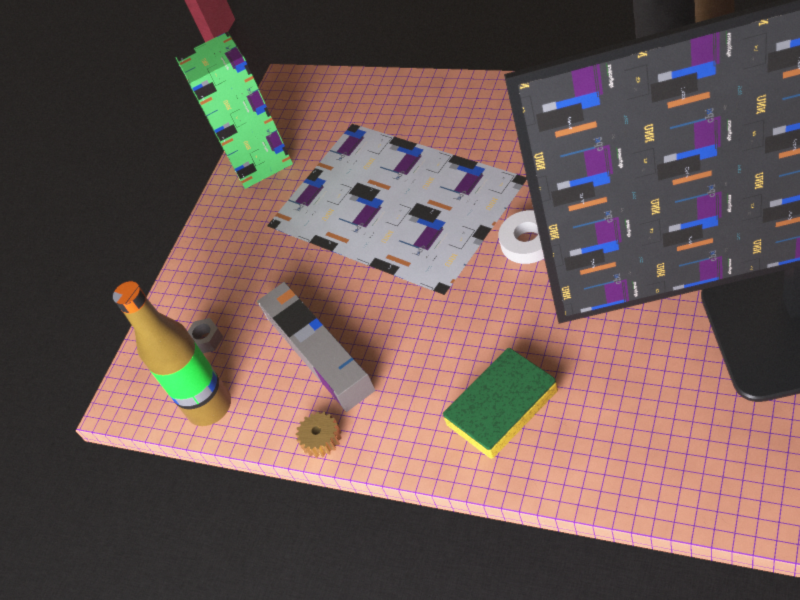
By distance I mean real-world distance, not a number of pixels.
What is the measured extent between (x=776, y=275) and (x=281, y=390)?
1.949 feet

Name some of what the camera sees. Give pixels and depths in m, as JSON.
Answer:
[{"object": "bottle", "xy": [174, 358], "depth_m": 1.194}]

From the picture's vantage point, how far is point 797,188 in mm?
1002

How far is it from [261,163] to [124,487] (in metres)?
0.815

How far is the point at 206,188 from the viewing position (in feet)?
5.097

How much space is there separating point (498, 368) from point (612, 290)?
18.5 centimetres

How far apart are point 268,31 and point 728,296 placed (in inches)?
72.65

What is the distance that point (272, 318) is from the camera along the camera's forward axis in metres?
1.325

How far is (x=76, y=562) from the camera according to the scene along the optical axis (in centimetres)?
195.0

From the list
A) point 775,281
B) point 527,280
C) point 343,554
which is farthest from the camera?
point 343,554

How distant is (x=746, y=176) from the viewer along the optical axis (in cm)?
98.1

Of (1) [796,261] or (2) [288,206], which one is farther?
(2) [288,206]

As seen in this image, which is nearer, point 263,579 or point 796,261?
point 796,261

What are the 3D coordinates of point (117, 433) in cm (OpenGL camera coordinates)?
(-34.9, -16.5, -132.4)

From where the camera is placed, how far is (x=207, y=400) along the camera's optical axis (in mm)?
1265

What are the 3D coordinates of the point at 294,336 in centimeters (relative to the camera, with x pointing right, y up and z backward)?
(-12.8, -4.4, -130.0)

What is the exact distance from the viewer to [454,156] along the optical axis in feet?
4.822

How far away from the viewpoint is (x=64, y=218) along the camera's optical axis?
8.290ft
